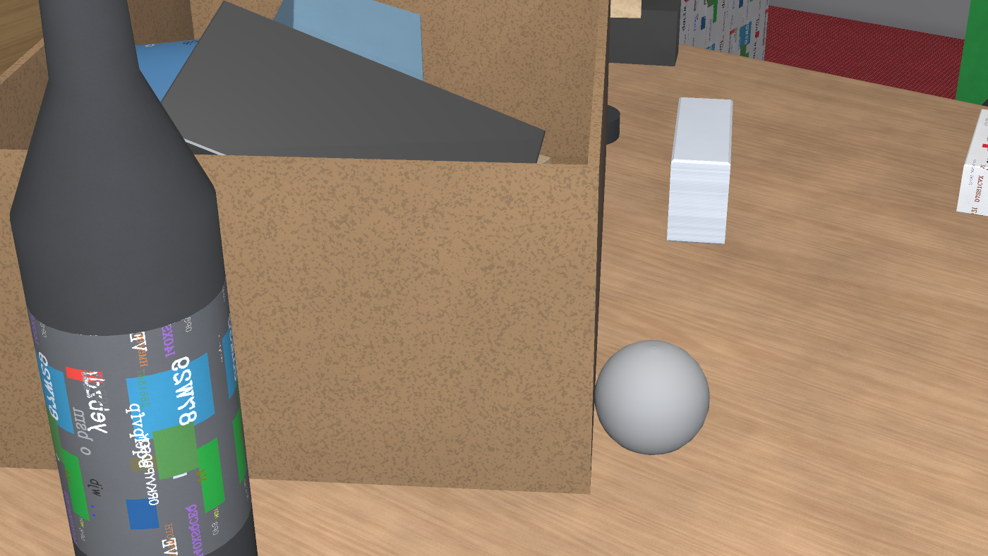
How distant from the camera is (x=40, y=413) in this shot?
68.0cm

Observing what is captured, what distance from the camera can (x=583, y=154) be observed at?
101.8 centimetres

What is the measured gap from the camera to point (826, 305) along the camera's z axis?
832 millimetres

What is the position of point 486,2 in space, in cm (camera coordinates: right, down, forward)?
(-0.5, -19.0, 97.1)

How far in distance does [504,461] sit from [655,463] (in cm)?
7.9

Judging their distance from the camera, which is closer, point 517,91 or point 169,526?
point 169,526

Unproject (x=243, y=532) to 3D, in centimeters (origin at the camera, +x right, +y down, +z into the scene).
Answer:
(-10.6, 10.8, 59.4)

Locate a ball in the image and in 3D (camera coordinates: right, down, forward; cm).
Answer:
(651, 397), at (7.5, 5.7, 66.8)

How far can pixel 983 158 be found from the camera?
36.67 inches

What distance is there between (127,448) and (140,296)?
66 millimetres

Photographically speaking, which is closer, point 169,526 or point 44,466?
point 169,526

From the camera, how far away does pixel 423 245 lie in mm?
617

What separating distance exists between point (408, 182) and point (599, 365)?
21.6cm

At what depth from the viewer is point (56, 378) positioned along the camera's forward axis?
0.534 metres

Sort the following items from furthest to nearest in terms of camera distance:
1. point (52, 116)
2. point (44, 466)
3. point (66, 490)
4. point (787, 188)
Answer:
1. point (787, 188)
2. point (44, 466)
3. point (66, 490)
4. point (52, 116)

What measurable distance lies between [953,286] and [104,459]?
531mm

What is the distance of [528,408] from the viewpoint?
65.3 cm

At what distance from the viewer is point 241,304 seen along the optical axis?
640 mm
